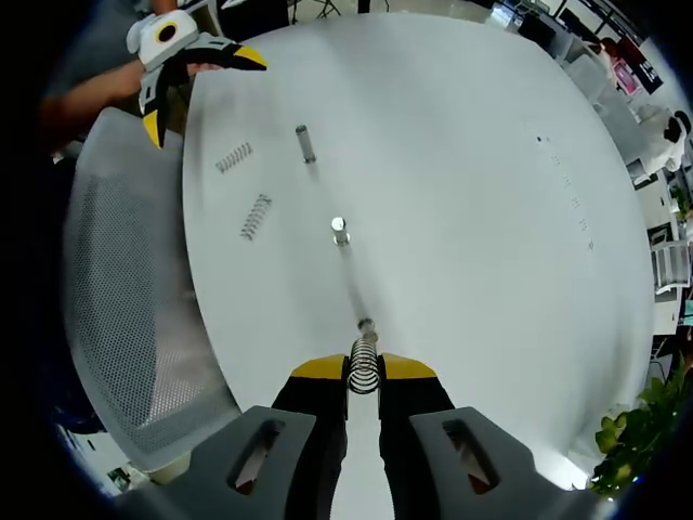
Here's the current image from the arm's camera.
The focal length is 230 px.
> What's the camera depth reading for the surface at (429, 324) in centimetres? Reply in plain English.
The picture puts the surface at (429, 324) at a depth of 22.7 cm.
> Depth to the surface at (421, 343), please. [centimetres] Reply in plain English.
The surface at (421, 343) sits 22.4 cm from the camera.
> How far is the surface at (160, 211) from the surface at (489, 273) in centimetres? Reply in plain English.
A string stretched from the surface at (160, 211) to the surface at (489, 273) would measure 44.9 cm.
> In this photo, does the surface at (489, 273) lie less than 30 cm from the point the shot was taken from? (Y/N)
Y.
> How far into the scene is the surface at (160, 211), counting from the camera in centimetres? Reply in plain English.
Looking through the camera, the surface at (160, 211) is about 23.8 cm away.
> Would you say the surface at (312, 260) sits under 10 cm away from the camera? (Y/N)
N.
